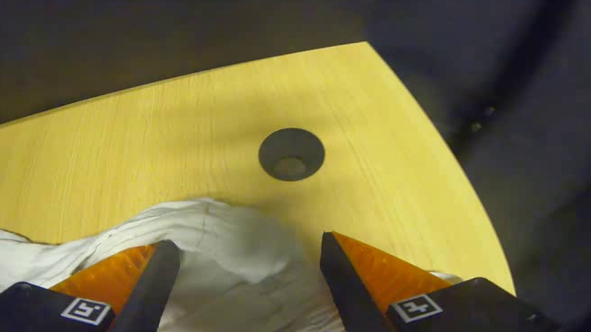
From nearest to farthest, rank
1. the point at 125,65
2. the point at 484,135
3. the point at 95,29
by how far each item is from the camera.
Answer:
the point at 95,29
the point at 125,65
the point at 484,135

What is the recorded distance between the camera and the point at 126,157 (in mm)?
229

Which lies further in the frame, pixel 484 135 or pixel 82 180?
pixel 484 135

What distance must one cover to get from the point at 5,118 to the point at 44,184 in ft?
0.491

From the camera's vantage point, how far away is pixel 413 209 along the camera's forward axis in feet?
0.689

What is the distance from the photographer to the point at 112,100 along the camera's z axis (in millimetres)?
255

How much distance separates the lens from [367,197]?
0.215 metres

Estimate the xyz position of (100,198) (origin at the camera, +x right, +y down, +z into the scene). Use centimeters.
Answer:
(-16.8, 4.1, 21.1)

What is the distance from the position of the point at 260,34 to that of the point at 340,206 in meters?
0.200

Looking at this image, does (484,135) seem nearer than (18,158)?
No

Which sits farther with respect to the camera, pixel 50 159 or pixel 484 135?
pixel 484 135

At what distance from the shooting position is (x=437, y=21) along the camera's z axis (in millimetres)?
274

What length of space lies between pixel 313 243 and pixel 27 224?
0.271 metres

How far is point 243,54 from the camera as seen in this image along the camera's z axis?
0.278 meters

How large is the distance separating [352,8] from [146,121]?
9.73 inches

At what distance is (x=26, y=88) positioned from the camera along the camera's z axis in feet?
0.669

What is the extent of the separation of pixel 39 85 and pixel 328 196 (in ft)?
1.066

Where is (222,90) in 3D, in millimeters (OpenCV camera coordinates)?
(-70, -83, 263)

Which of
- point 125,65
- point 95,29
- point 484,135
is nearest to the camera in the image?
point 95,29

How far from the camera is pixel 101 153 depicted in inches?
9.03

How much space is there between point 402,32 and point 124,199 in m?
0.356

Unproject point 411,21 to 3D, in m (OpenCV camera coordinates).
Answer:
(0.145, -0.180, 0.276)

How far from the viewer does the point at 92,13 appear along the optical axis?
16.5 cm
